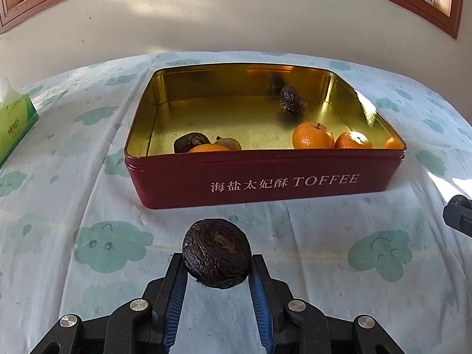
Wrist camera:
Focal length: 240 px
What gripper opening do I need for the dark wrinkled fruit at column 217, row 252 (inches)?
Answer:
My estimate is 1.3 inches.
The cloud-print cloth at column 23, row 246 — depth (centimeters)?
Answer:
15.8 centimeters.
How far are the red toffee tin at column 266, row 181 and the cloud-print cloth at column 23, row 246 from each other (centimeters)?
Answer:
My estimate is 21.7 centimeters.
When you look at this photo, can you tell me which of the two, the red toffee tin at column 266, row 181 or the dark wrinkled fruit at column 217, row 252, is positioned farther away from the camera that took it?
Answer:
The red toffee tin, I'd say.
